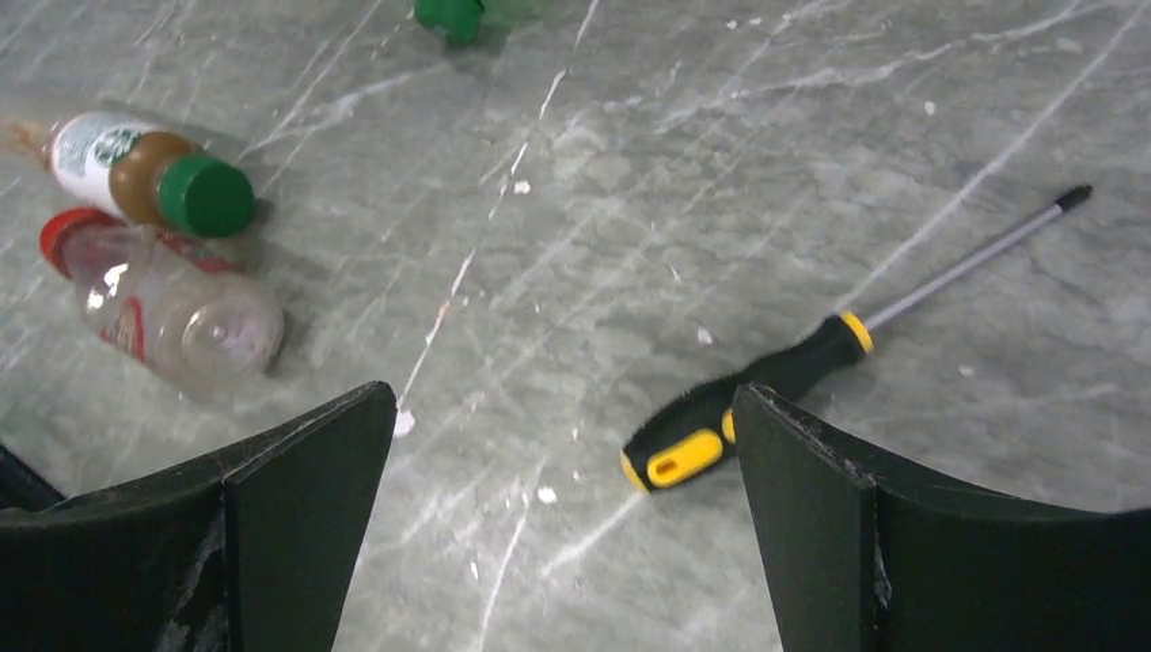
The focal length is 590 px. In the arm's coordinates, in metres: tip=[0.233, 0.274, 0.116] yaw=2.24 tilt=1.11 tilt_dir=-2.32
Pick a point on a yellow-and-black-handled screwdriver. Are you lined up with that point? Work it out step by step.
Yellow-and-black-handled screwdriver: pixel (684, 440)
Where the gripper would land if it went straight down: (647, 420)
Gap right in the picture: about 0.020 m
Gap up in the picture: about -0.009 m
Picture right, in the arm's axes = (cos(yaw), sin(yaw)) = (cos(2.24), sin(2.24)) = (-0.620, 0.784)
Picture up, in the arm's axes = (-sin(yaw), cos(yaw)) = (-0.784, -0.620)
Move = gap right * picture right + gap up * picture up = 0.020 * (-0.620, 0.784) + (-0.009) * (-0.784, -0.620) = (-0.005, 0.021) m
Goal = tip + move = (0.233, 0.274) + (-0.005, 0.021) = (0.228, 0.295) m
Length of the move = sqrt((-0.005)^2 + 0.021^2) = 0.022 m
Lined up (within 0.02 m)? 0.022 >= 0.02, so no
